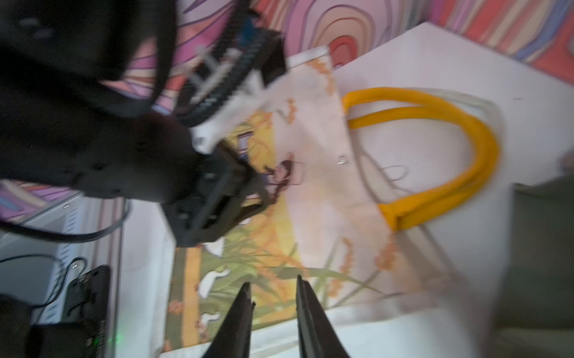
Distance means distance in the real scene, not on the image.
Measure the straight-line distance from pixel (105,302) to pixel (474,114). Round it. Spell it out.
sixty centimetres
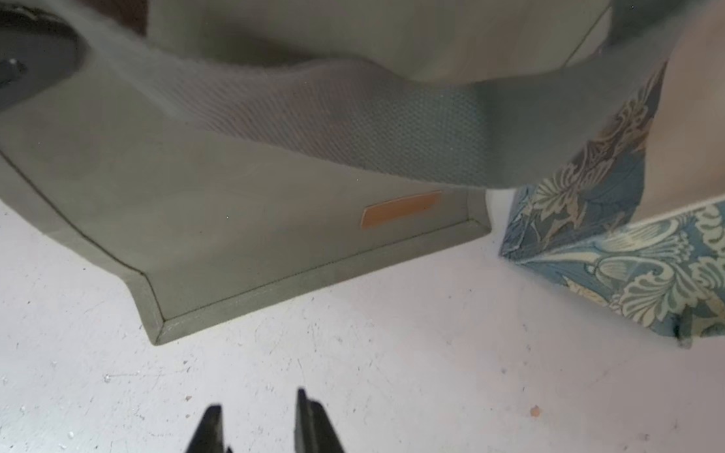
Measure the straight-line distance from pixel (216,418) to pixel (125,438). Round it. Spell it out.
twenty-three centimetres
